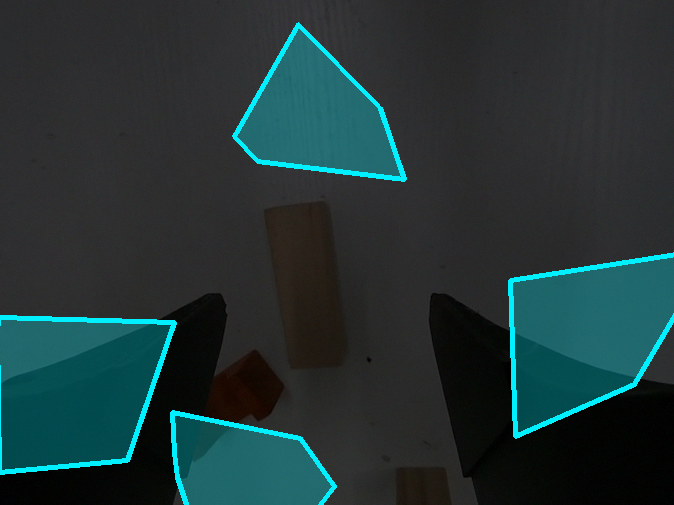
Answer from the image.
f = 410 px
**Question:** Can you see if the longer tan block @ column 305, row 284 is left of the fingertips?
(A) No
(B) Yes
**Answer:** B

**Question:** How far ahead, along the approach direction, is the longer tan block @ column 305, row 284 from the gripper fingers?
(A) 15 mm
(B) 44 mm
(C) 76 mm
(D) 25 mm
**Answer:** B

